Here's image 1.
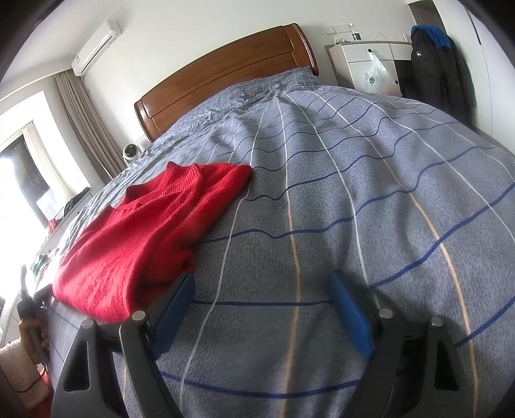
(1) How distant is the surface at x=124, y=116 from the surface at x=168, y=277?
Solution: 105.4 inches.
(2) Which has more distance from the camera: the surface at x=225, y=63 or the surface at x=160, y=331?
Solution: The surface at x=225, y=63.
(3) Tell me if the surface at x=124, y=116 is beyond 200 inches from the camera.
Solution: No.
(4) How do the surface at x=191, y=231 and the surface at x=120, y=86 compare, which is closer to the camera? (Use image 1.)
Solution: The surface at x=191, y=231.
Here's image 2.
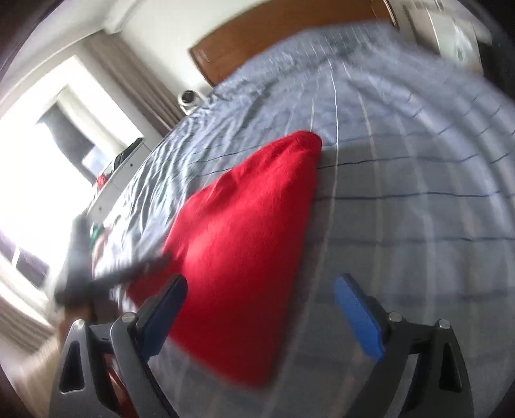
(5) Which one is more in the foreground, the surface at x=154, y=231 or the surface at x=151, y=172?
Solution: The surface at x=154, y=231.
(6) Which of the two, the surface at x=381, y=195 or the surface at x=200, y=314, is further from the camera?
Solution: The surface at x=381, y=195.
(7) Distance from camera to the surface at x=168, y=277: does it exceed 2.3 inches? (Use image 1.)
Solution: Yes.
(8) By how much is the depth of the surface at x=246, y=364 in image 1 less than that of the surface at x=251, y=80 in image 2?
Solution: 36.2 inches.
